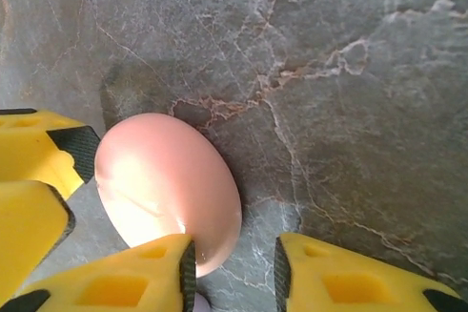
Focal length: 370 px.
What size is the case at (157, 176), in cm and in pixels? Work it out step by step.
Real span ≈ 4.9 cm
Edge pixels: (121, 121), (217, 266)
Span in pixels = √((217 - 121)² + (266 - 121)²) = 174 px
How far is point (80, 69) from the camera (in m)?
0.145
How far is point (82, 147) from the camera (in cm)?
13.2
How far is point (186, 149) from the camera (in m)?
0.097
